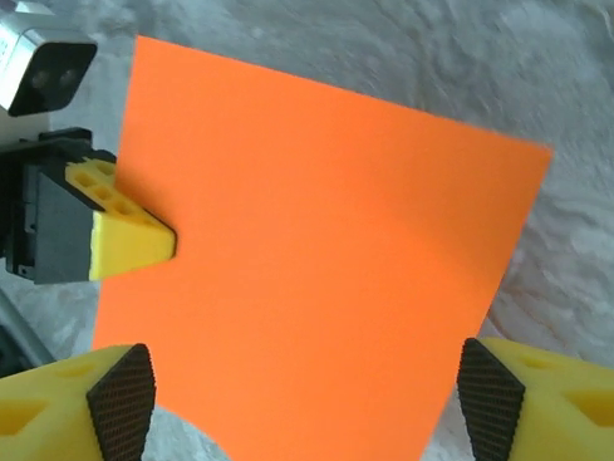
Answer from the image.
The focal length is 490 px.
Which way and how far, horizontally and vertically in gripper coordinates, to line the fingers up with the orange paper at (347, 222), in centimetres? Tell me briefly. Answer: It's 1.8 centimetres to the right and 2.8 centimetres down.
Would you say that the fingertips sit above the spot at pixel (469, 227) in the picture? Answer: No.
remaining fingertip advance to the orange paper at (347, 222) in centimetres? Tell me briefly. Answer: Approx. 10.1 centimetres.
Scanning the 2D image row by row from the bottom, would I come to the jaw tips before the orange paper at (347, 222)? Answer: Yes.
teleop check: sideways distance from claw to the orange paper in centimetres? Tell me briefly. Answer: 1.8 centimetres to the right, approximately.
